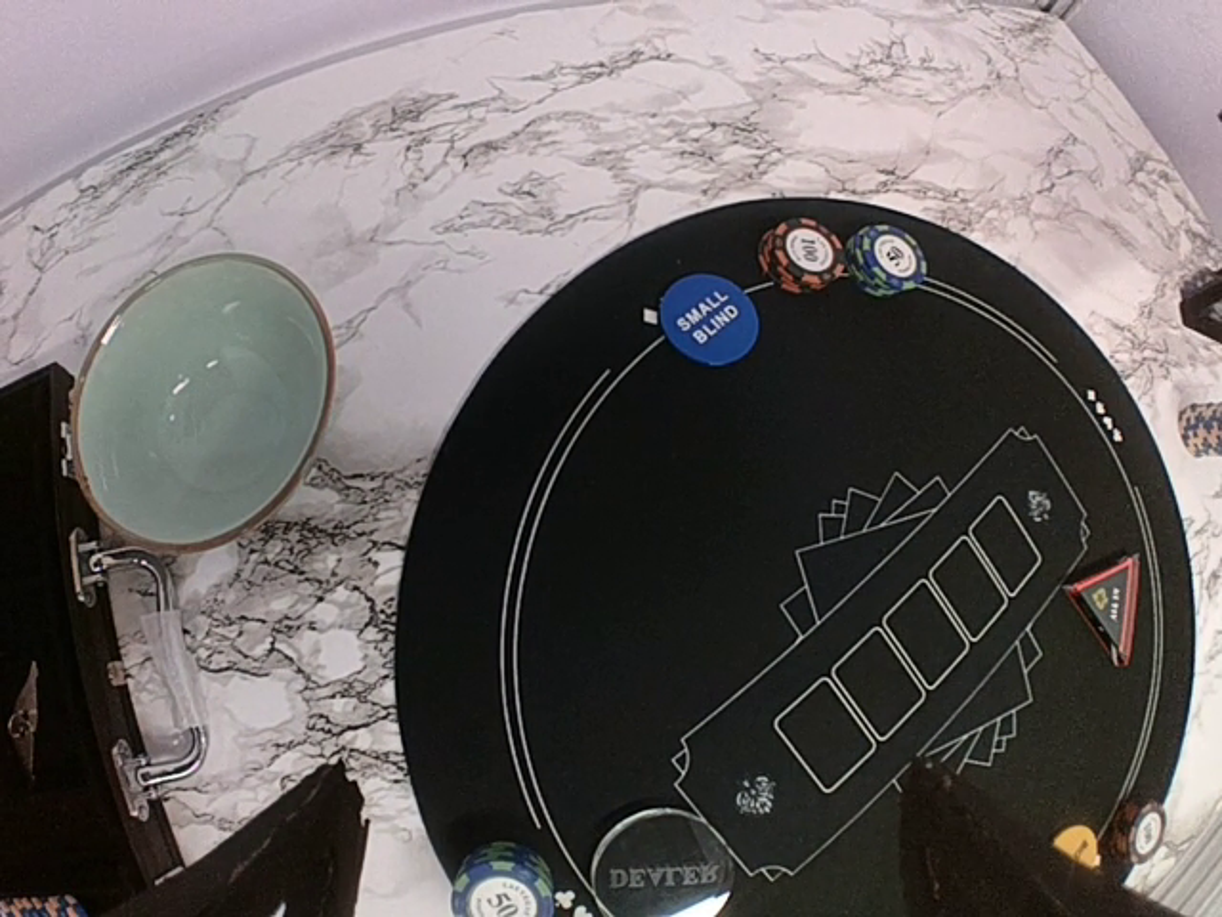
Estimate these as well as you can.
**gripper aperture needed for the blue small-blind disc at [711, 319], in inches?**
2

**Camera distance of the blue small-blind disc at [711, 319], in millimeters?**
302

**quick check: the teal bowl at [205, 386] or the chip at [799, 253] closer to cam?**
teal bowl

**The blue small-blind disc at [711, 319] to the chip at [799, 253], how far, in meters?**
0.06

